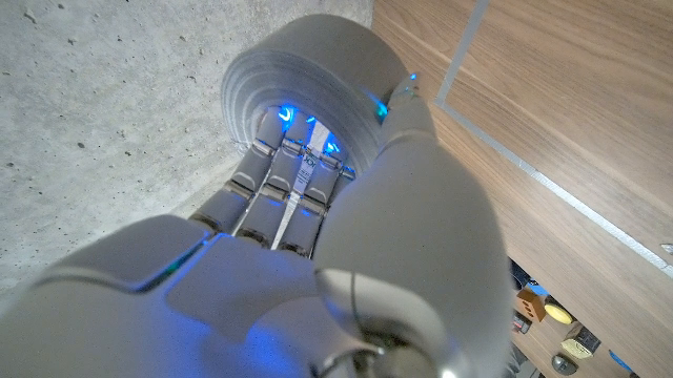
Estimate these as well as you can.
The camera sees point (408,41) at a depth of 520 mm.
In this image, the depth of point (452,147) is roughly 581 mm.
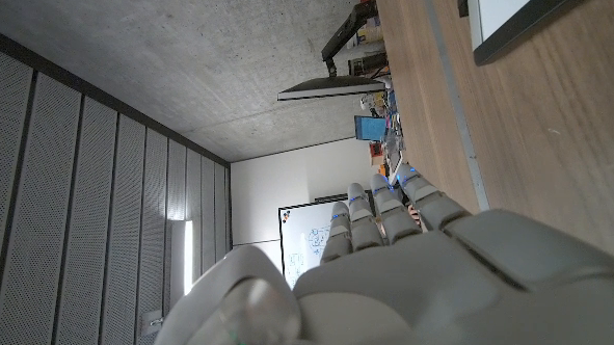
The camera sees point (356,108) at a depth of 1977 mm.
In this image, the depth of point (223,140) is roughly 2185 mm.
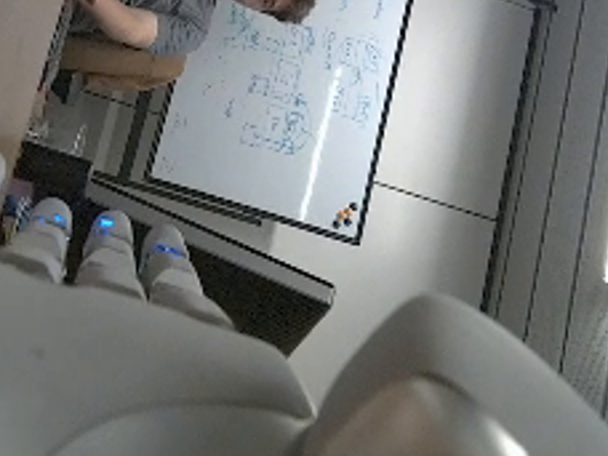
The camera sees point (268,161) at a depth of 2024 mm.
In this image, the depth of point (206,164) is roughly 1965 mm.
